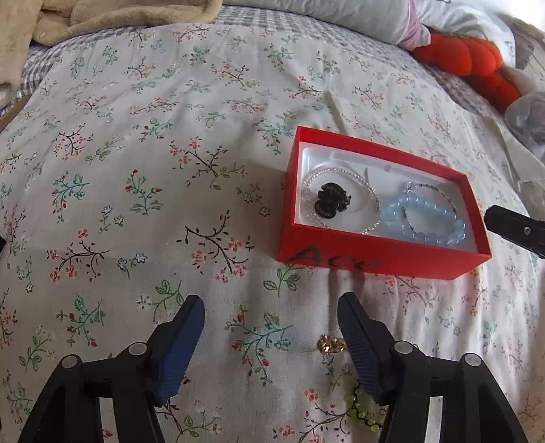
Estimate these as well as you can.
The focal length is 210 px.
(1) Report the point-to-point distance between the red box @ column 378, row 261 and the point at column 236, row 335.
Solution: It comes to 12 centimeters.
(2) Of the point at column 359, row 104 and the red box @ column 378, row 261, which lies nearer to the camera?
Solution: It looks like the red box @ column 378, row 261 is nearer.
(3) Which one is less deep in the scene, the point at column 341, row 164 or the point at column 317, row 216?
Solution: The nearer one is the point at column 317, row 216.
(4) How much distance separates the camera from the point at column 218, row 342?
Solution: Estimated at 16 centimeters.
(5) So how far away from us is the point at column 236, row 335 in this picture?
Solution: That's 16 centimeters.
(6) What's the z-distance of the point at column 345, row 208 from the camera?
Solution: About 17 centimeters.
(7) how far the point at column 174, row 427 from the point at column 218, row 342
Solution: I get 7 centimeters.
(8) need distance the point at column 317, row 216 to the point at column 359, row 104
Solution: 28 centimeters
